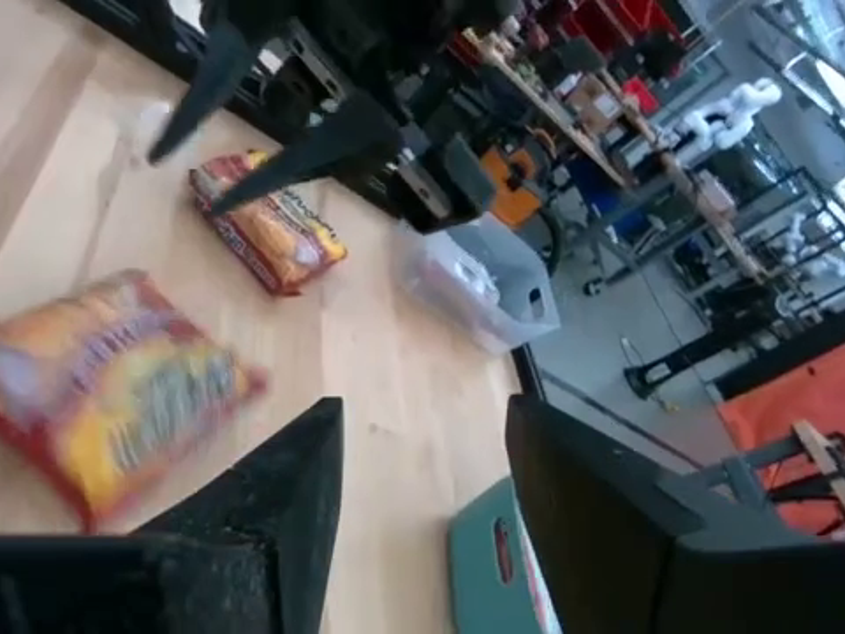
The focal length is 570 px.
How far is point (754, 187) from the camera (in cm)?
418.4
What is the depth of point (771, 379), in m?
4.13
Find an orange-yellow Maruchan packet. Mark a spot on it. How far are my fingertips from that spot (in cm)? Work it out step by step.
Where the fingertips would meet: pixel (424, 417), depth ≈ 10.9 cm
Orange-yellow Maruchan packet: pixel (94, 379), depth ≈ 28.2 cm
Ahead = object depth - fingertip depth = 28.2 - 10.9 = 17.3 cm
Right of the fingertips ≈ -14.7 cm
Down from the fingertips ≈ 1.1 cm
Straight-line distance = √(ahead² + right² + down²) = √(17.3² + (-14.7)² + 1.1²) = 22.7 cm
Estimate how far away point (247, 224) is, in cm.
44.5
